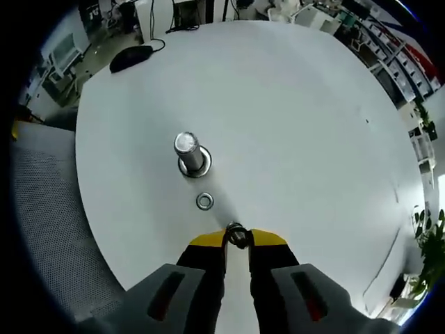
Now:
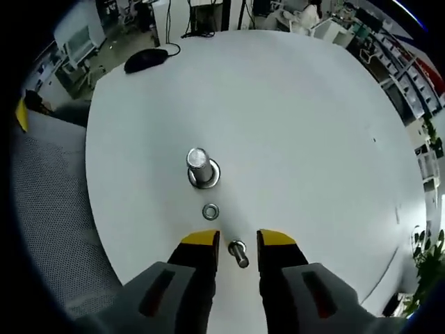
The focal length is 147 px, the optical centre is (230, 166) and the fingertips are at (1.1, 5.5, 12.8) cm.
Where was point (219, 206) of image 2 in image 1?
[213, 195]
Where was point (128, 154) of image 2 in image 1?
[117, 151]
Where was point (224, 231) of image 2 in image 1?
[221, 220]
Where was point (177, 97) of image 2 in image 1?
[163, 90]
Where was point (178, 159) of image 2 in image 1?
[167, 150]
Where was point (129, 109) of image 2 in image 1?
[116, 107]
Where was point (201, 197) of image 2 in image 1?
[193, 187]
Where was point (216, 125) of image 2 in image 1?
[204, 114]
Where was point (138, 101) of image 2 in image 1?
[124, 98]
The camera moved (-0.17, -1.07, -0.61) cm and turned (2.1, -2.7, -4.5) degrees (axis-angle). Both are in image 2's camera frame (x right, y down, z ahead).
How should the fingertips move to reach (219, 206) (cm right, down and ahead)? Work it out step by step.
In image 1: (213, 195)
Lens distortion: small
Corrected for the turn = (213, 195) rotated by (-2.1, 2.7, 4.5) degrees = (217, 199)
Shift in y = 199 - 206 = -7 px, too small to triangulate
Estimated depth ≈ 17.6 cm
Right of the camera ≈ -1.5 cm
Down from the camera ≈ 5.0 cm
Offset = (right, down, depth) - fingertips = (-1.5, 5.0, 17.6) - (1.1, 5.5, 12.8) = (-2.6, -0.5, 4.8) cm
Between the fingers? no
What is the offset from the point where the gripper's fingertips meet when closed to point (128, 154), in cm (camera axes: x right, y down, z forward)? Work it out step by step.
In image 1: (117, 151)
Lens distortion: too large to triangulate
Estimated depth ≈ 18.3 cm
Right of the camera ≈ -15.6 cm
Down from the camera ≈ -1.9 cm
Offset = (right, down, depth) - fingertips = (-15.6, -1.9, 18.3) - (1.1, 5.5, 12.8) = (-16.7, -7.4, 5.5) cm
Between the fingers? no
